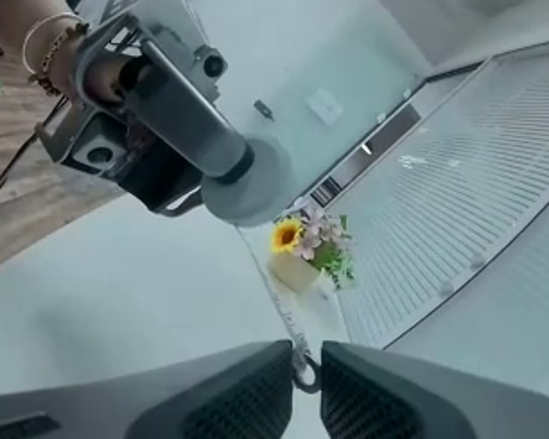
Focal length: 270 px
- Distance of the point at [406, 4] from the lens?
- roughly 193.9 centimetres
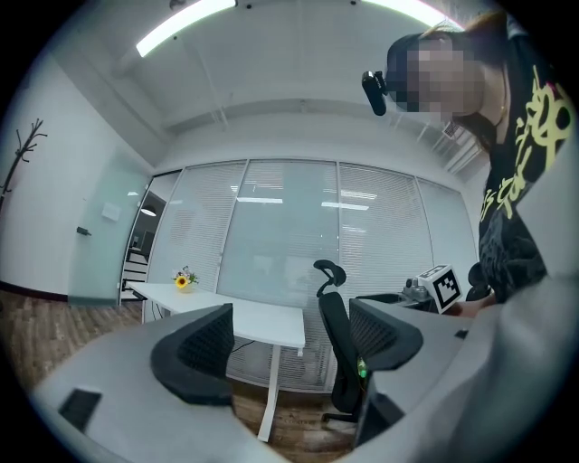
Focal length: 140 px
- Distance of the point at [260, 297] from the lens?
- roughly 108.1 centimetres
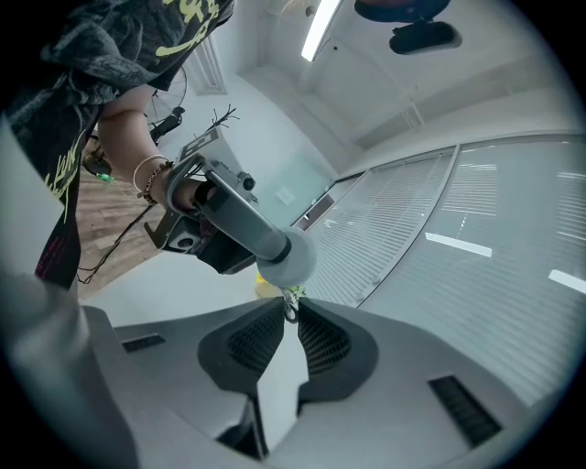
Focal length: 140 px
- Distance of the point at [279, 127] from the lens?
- roughly 218.7 centimetres
